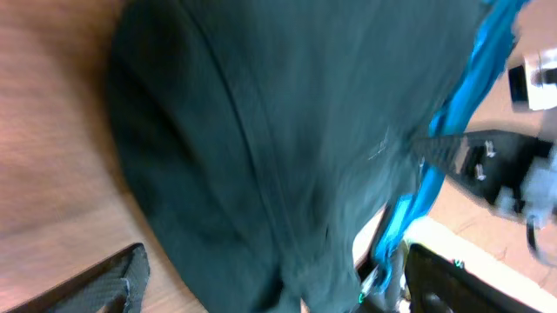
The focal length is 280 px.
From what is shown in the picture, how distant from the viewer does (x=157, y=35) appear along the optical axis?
96 mm

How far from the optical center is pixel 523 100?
24.0 centimetres

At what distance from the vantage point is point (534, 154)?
0.718 feet

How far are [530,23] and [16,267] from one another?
0.96 m

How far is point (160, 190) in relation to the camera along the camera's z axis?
0.12m

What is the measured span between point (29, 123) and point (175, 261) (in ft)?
0.31

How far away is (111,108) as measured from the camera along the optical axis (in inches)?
3.78

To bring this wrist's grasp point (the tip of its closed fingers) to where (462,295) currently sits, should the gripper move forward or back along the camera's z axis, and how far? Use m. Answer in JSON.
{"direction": "back", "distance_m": 0.029}

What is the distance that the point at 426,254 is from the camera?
82 millimetres

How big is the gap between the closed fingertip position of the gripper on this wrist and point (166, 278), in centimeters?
8.7

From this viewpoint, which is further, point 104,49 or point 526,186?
point 526,186

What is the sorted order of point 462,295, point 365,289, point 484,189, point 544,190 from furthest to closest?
1. point 365,289
2. point 484,189
3. point 544,190
4. point 462,295

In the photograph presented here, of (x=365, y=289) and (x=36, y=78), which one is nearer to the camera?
(x=36, y=78)

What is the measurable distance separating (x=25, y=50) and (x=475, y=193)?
301 mm

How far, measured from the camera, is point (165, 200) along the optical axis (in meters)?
0.13

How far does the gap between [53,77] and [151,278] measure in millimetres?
104

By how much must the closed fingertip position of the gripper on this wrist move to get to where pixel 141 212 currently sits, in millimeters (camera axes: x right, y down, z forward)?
(-59, -10, 27)

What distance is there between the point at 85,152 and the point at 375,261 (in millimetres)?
578

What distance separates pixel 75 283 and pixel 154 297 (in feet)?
0.32

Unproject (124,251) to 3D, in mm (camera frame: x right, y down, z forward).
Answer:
(-46, 28, 83)

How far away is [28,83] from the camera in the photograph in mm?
78

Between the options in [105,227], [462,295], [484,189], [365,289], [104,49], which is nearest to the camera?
[462,295]

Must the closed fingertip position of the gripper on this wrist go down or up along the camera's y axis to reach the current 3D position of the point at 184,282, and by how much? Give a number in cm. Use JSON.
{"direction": "down", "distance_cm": 3.7}

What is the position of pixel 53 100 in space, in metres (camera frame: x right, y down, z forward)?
(-0.067, -0.017, 0.083)

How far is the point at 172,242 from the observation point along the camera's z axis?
139mm

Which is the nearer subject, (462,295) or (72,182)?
(462,295)

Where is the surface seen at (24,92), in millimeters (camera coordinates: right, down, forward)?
(-71, -18, 78)
